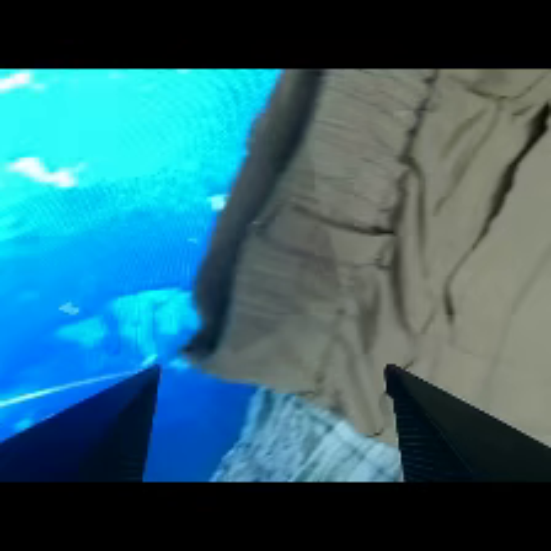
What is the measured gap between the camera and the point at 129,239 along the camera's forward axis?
17.0 cm

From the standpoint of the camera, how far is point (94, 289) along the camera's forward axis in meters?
0.170

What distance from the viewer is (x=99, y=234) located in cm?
16.5

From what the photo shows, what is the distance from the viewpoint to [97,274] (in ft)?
0.553
